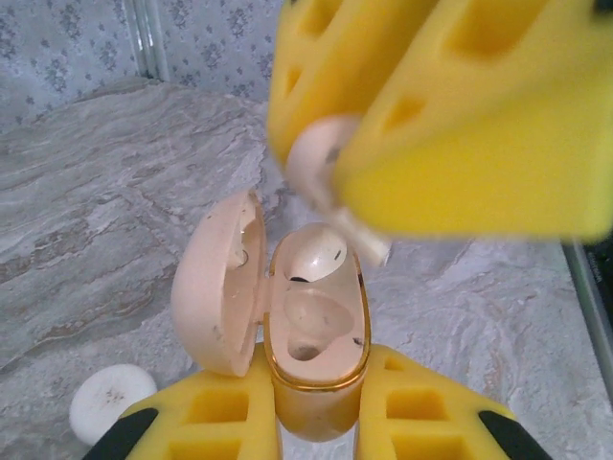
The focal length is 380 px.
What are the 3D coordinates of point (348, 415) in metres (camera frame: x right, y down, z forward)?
(0.009, 0.038, 0.077)

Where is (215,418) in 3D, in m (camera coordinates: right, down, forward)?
(-0.018, 0.037, 0.074)

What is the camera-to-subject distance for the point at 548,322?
0.33 meters

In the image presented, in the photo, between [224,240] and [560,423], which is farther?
[560,423]

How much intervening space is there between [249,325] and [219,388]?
1.3 cm

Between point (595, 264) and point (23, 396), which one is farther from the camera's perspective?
point (595, 264)

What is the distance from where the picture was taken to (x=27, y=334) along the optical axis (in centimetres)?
27.8

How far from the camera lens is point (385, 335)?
30.4cm

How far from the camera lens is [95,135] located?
506 mm

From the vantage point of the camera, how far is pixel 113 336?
283mm

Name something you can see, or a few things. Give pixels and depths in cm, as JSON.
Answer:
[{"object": "charging case", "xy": [316, 326], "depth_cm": 7.9}, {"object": "disc", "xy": [112, 402], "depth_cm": 22.8}]

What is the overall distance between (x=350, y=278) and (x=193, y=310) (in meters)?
0.04

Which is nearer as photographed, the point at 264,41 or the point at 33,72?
the point at 33,72

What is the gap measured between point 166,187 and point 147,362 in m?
0.22

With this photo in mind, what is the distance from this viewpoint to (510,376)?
0.29 m

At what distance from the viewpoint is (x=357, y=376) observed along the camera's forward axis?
0.236ft

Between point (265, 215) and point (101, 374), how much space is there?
0.22m

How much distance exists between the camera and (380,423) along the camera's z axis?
62mm
